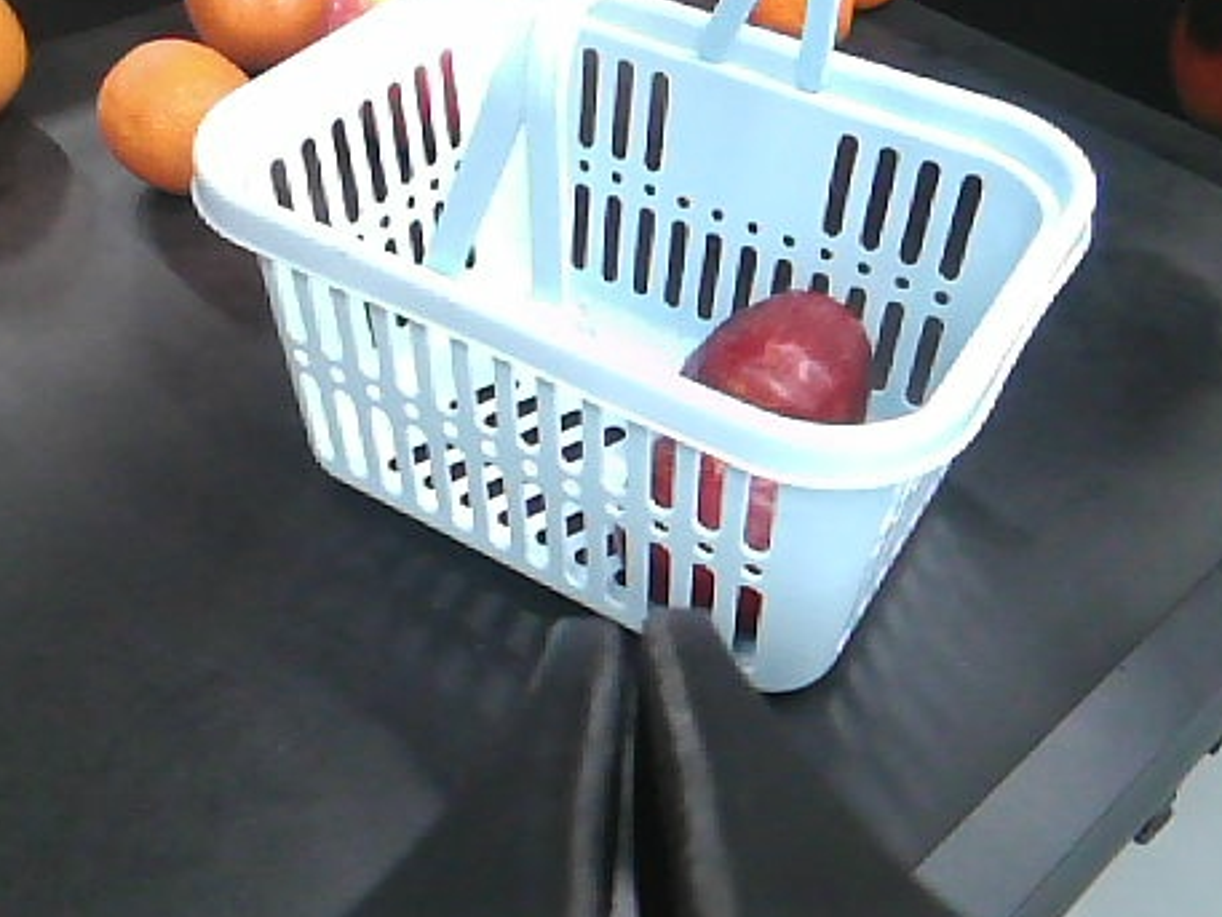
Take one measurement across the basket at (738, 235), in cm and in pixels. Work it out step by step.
Real span ≈ 26.0 cm
Opposite edges: (372, 495), (948, 86)
Span in the image = sqrt((948 - 372)^2 + (495 - 86)^2) = 706 px
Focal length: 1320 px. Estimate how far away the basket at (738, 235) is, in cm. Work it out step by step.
Distance = focal length * real span / span in the image = 1320 * 26.0 / 706 = 48.6 cm
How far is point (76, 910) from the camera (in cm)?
39.8
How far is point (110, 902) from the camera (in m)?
0.401
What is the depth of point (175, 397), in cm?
56.5
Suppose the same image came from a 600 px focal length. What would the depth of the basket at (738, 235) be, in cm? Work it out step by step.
Distance = focal length * real span / span in the image = 600 * 26.0 / 706 = 22.1 cm
